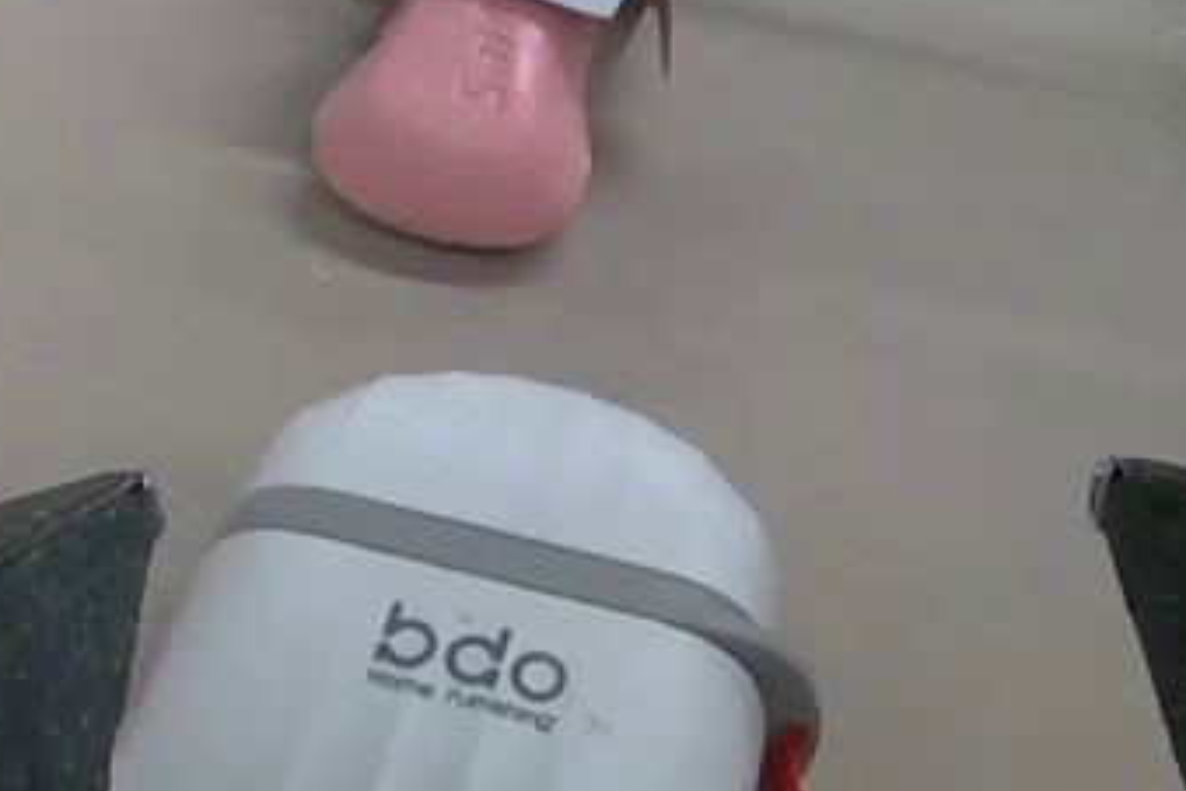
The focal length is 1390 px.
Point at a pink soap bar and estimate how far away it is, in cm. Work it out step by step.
Position in the image: (449, 138)
Endpoints: (351, 72), (588, 157)
Span in pixels = √((588 − 351)² + (157 − 72)²) = 252 px
Actual span ≈ 4.4 cm
Depth = focal length × actual span ÷ span in pixels = 1390 × 4.4 ÷ 252 = 24.3 cm
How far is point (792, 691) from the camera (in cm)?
14.8
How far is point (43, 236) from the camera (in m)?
0.227
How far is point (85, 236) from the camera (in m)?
0.229
